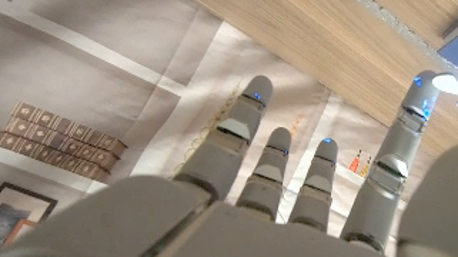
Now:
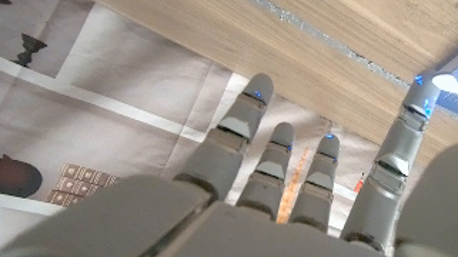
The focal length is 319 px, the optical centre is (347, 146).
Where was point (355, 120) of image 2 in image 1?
[357, 90]
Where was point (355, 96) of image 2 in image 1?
[360, 56]
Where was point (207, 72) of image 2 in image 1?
[193, 17]
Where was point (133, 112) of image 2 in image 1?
[103, 52]
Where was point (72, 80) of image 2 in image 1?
[31, 6]
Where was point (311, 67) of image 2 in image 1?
[311, 15]
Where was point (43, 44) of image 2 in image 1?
out of view
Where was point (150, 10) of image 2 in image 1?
out of view
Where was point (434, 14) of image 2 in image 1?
out of view
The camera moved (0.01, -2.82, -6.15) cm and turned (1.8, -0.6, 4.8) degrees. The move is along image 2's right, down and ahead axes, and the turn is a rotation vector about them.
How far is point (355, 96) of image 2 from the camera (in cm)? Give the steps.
In image 1: (360, 56)
Lens distortion: small, but non-square pixels can throw off triangulation
Depth ~ 50.4 cm
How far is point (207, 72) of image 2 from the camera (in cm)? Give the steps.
In image 1: (193, 17)
Lens distortion: small, but non-square pixels can throw off triangulation
Depth ~ 57.0 cm
